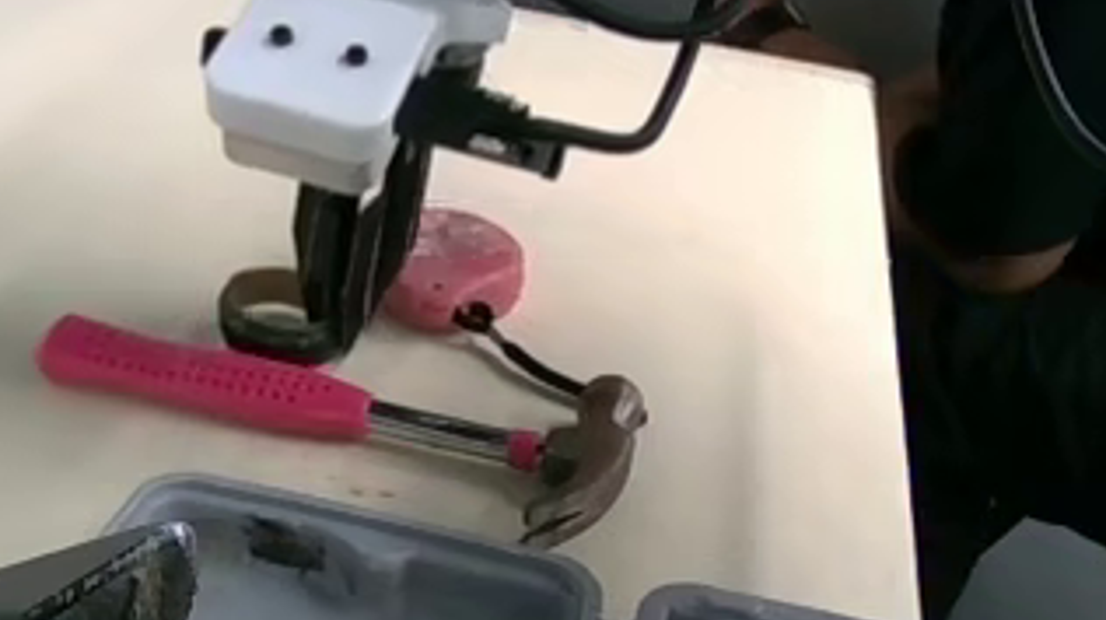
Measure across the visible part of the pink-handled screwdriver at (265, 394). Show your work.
True span ≈ 15.0 cm
Opposite edges: (44, 345), (539, 456)
Span in pixels = √((539 − 44)² + (456 − 345)²) = 507 px
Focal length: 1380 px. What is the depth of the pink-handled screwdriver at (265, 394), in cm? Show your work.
Depth = focal length × true span ÷ span in pixels = 1380 × 15.0 ÷ 507 = 40.8 cm
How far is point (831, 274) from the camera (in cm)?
52.5
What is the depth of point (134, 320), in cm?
44.5
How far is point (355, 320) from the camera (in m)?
0.419
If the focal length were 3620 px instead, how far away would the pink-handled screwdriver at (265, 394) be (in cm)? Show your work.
Depth = focal length × true span ÷ span in pixels = 3620 × 15.0 ÷ 507 = 107.1 cm
